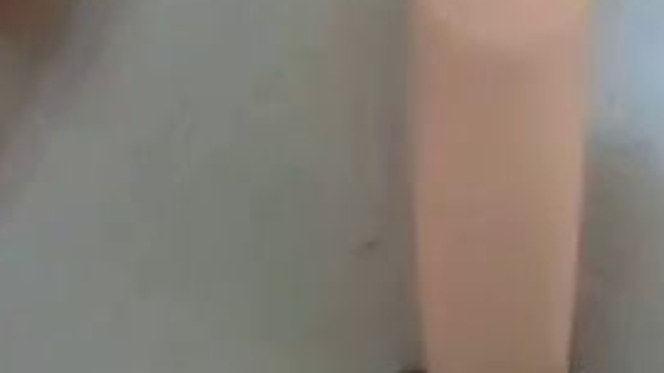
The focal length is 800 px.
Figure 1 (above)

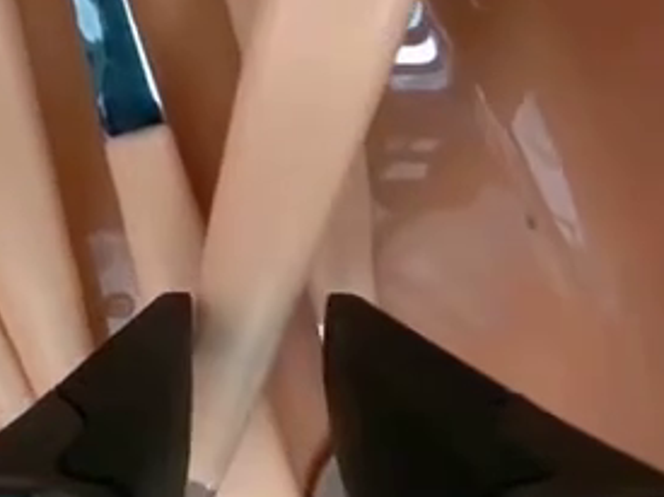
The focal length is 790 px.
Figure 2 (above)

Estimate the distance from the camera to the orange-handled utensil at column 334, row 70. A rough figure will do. about 10 cm
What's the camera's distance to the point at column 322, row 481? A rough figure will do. about 14 cm
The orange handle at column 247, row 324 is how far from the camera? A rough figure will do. about 11 cm
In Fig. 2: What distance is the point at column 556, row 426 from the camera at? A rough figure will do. about 7 cm
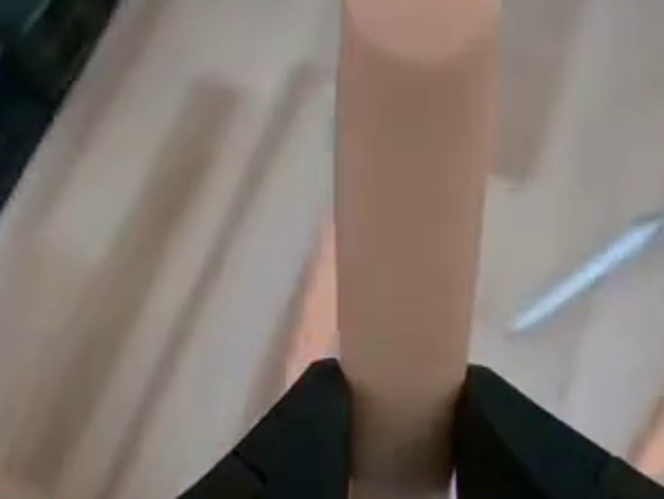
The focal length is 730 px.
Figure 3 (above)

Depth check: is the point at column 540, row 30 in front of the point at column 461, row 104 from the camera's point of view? no
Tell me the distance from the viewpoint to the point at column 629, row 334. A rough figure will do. about 34 cm
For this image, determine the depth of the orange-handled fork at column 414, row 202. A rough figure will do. about 9 cm
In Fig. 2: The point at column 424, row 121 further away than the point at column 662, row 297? no
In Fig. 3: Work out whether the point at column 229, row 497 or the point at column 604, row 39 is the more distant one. the point at column 604, row 39
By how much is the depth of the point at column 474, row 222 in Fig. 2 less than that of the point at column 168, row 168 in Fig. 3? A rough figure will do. 22 cm
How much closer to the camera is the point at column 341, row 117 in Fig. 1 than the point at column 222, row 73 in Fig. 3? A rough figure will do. 28 cm
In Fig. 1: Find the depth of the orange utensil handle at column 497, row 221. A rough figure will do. about 8 cm
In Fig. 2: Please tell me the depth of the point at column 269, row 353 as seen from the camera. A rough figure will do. about 12 cm
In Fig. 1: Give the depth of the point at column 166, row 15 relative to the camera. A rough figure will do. about 9 cm
